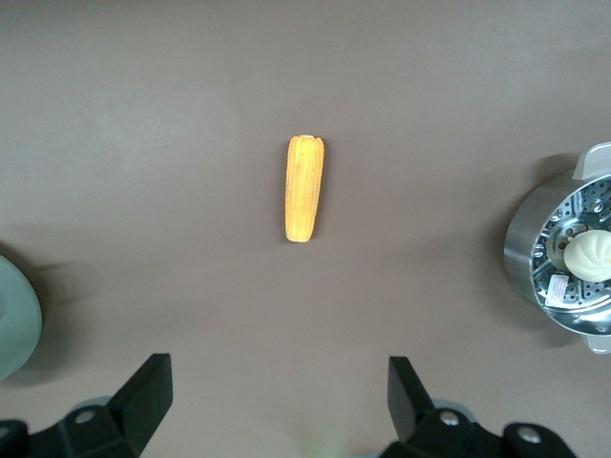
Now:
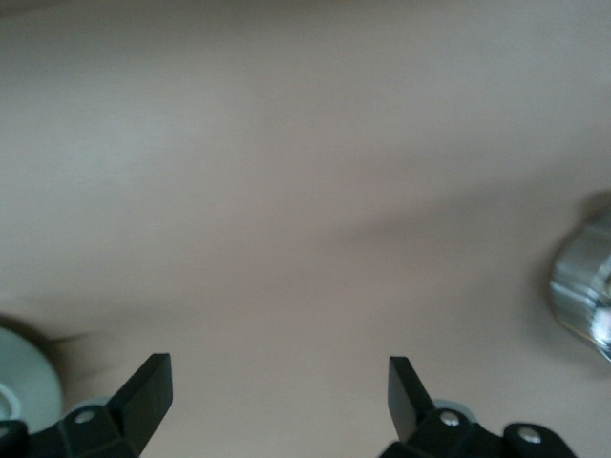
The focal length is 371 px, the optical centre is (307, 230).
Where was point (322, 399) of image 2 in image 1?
[279, 342]
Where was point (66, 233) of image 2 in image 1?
[52, 168]
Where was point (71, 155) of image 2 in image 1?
[57, 96]
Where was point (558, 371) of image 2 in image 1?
[512, 334]
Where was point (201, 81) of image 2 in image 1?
[173, 33]
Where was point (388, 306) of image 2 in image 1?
[342, 256]
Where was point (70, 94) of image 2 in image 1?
[57, 41]
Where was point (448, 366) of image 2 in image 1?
[401, 320]
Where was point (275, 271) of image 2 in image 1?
[237, 214]
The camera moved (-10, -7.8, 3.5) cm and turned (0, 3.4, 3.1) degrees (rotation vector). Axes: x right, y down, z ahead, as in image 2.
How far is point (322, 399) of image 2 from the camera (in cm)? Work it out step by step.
Same point in image 1: (279, 342)
Lens distortion: small
With the camera's turn undone = (279, 342) rotated by (0, -3.4, -3.1) degrees = (263, 345)
Shift in x = 263 - 322 = -59 px
Pixels from centre = 263 - 307 = -44 px
Depth = (focal length × move right - pixels from centre × move ahead) / shift = (371 × (-10) - (-44) × 3.5) / (-59) = (-3710 - (-154)) / (-59) = -3556 / (-59) = 60.3 cm
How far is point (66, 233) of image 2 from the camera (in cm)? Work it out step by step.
Same point in image 1: (52, 168)
Lens distortion: small
With the camera's turn undone = (52, 168) rotated by (0, -3.4, -3.1) degrees = (15, 180)
Shift in y = 180 - 233 = -53 px
Pixels from centre = 180 - 230 = -50 px
Depth = (focal length × move down - pixels from centre × move ahead) / shift = (371 × (-7.8) - (-50) × 3.5) / (-53) = (-2893.8 - (-175)) / (-53) = -2718.8 / (-53) = 51.3 cm
